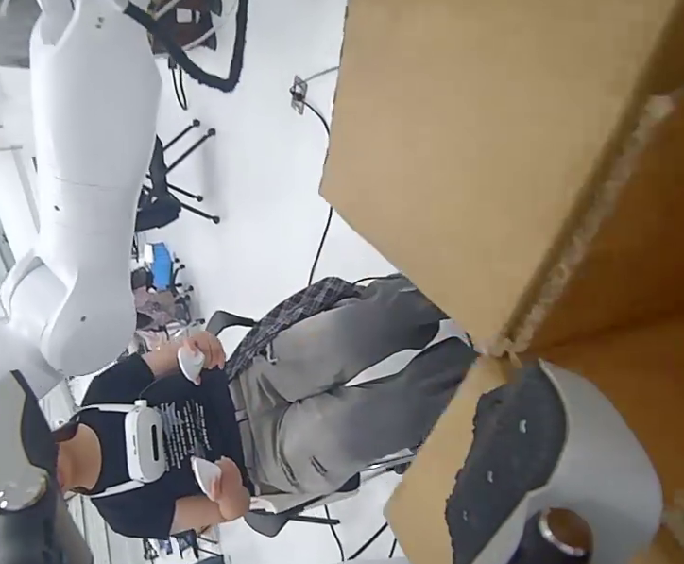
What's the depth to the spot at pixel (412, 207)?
approx. 182 millimeters
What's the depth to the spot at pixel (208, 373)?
approx. 1093 millimeters
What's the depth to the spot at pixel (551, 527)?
approx. 70 millimeters
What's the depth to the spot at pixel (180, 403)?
approx. 1018 millimeters
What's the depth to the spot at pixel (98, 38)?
approx. 249 millimeters
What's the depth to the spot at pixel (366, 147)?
approx. 193 millimeters
